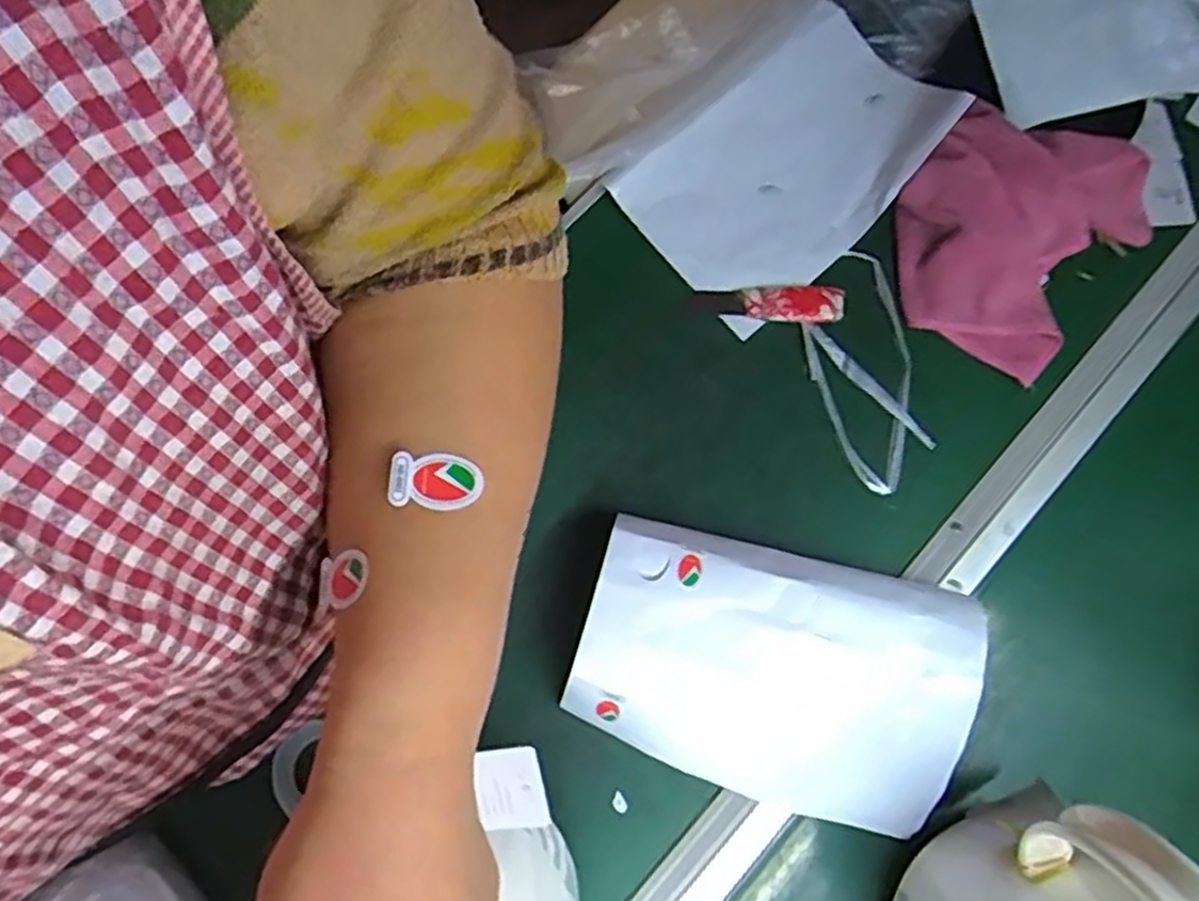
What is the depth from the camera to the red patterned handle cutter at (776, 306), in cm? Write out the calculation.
Edges: (688, 304), (845, 304)
Physical size across the line of sight ≈ 10.8 cm
Apparent size = 845 - 688 = 157 px
Focal length ≈ 780 px
Depth = focal length * physical size / apparent size = 780 * 10.8 / 157 = 53.7 cm
